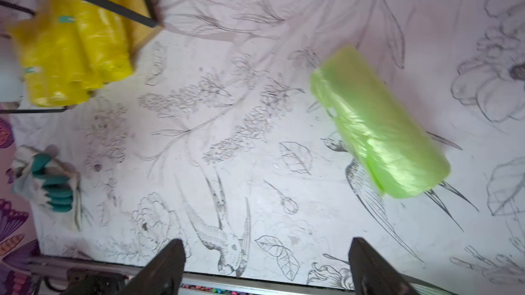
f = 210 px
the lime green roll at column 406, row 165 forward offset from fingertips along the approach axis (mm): 81
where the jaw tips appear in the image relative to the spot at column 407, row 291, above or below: above
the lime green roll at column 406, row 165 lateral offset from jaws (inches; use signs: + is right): 4.6
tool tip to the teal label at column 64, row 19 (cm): 43.6
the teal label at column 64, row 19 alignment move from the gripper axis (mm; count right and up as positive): -312, 95
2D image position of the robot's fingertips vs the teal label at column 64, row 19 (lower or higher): lower
